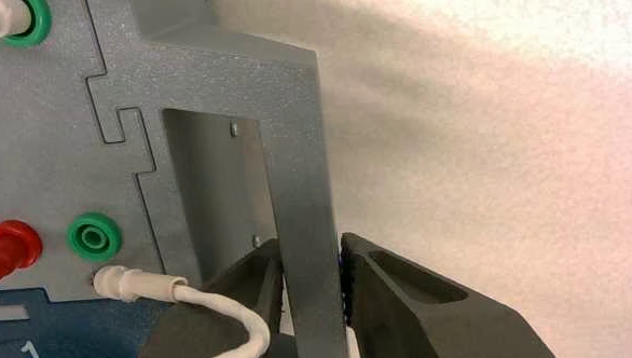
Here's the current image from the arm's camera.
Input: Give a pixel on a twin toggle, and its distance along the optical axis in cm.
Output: Not found
